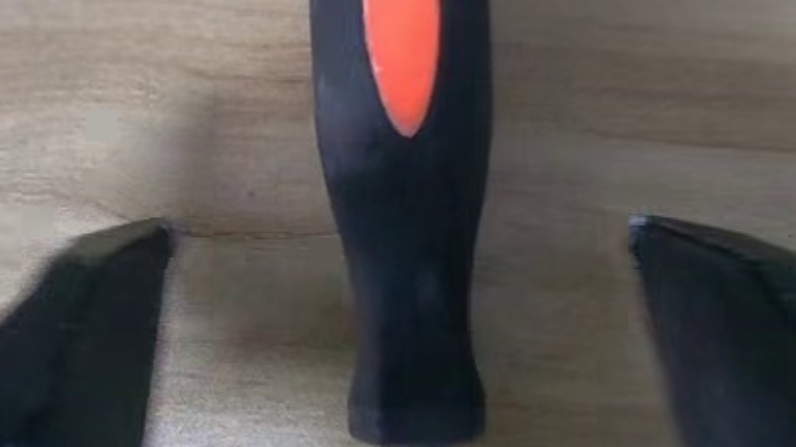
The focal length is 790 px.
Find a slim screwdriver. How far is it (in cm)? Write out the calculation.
Location: (401, 44)
Edge pixels: (333, 207), (482, 202)
Span in pixels = √((482 - 333)² + (207 - 202)²) = 149 px
Real span ≈ 2.1 cm
Distance = focal length × real span / span in pixels = 790 × 2.1 / 149 = 11.1 cm
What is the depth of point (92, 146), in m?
0.125
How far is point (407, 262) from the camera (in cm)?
10.7
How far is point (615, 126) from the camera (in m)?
0.122
